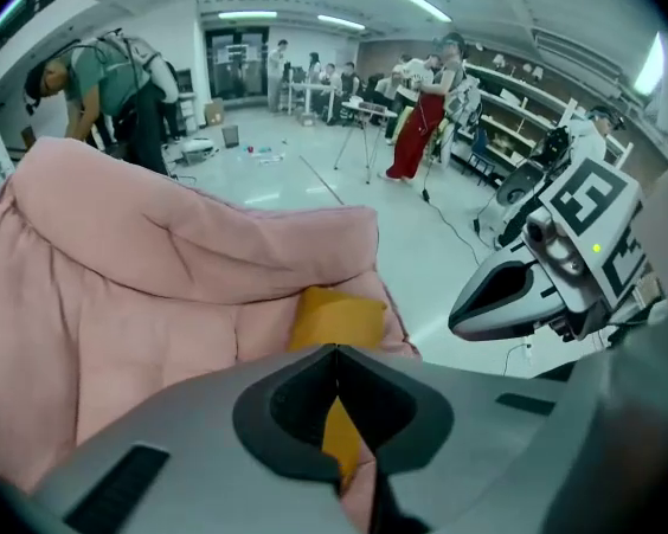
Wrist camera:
Could you estimate how much farther pixel (x=357, y=104) is from the camera than pixel (x=456, y=355)?
Answer:
0.325 m
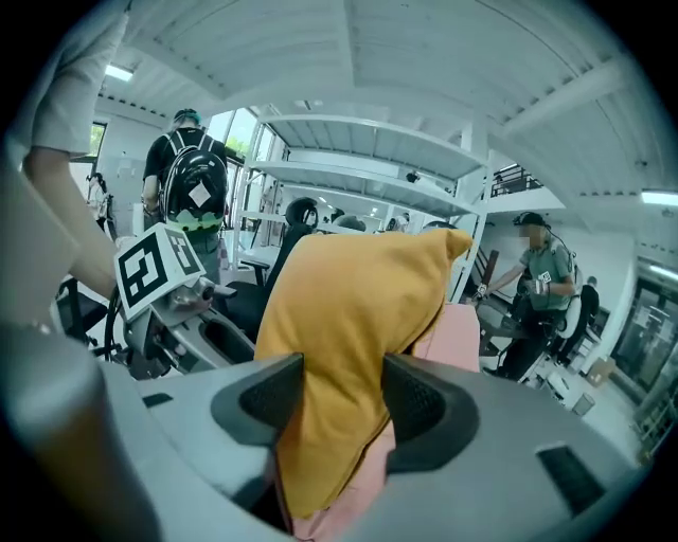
Could you estimate how much farther pixel (x=236, y=260) is from the camera than pixel (x=406, y=185)?
Answer:
0.244 m
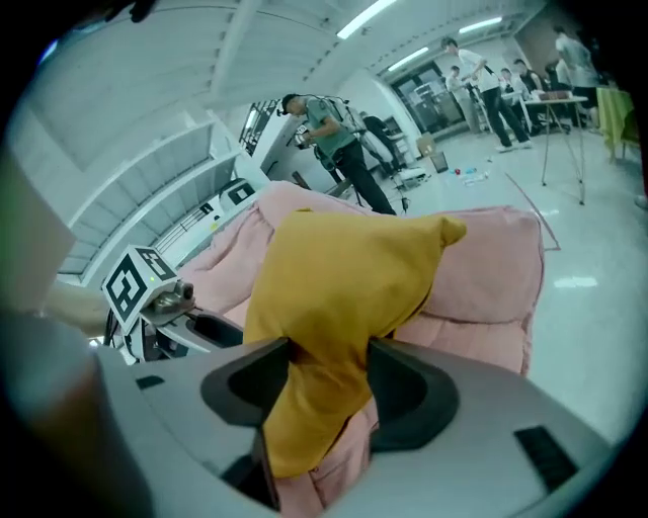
Could you estimate how much farther pixel (x=342, y=136) is from the camera than pixel (x=366, y=348)?
Answer:
1.145 m
